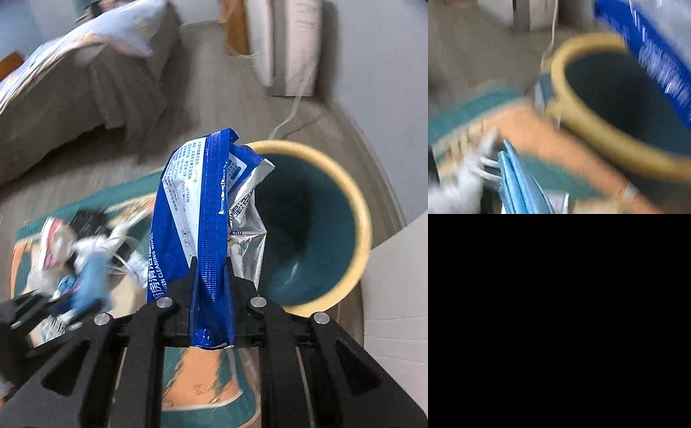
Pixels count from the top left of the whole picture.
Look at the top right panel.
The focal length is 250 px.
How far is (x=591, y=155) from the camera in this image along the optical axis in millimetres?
256

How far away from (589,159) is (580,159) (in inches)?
0.40

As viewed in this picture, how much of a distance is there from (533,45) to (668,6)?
0.801 meters

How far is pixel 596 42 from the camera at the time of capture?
1.268 feet

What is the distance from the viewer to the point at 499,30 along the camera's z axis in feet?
3.367

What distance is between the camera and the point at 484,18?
1.143 m

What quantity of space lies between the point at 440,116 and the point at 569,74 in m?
0.178

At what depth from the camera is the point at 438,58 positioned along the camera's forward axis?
85.5cm

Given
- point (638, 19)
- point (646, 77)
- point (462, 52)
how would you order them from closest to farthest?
point (638, 19) < point (646, 77) < point (462, 52)

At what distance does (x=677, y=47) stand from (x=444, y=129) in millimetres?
242

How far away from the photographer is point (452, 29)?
1.059 metres

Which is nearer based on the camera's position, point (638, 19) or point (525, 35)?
point (638, 19)

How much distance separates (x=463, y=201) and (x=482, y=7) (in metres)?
1.178

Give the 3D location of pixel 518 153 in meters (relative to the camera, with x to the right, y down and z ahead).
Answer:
(-0.042, 0.047, 0.250)

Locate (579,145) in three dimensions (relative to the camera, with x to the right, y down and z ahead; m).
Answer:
(0.021, 0.041, 0.264)

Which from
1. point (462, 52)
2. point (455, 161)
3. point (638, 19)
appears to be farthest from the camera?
point (462, 52)

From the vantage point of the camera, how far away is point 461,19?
3.778 feet

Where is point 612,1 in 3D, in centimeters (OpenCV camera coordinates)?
(4.1, -8.4, 18.1)

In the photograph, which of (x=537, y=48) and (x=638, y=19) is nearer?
(x=638, y=19)

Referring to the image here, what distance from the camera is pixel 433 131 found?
0.844 ft

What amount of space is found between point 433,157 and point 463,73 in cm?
62.2

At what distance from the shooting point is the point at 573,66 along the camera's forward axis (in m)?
0.358

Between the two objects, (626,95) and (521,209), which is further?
(626,95)
